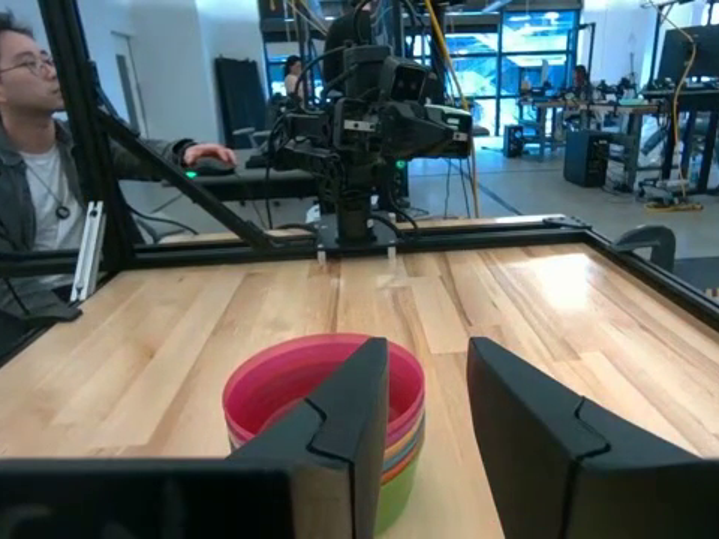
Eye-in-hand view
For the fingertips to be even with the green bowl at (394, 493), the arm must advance 0.122 meters.
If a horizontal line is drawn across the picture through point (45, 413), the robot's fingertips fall above it.
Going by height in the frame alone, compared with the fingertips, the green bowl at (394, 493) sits lower.
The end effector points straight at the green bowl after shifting 0.007 meters left and 0.163 meters down.
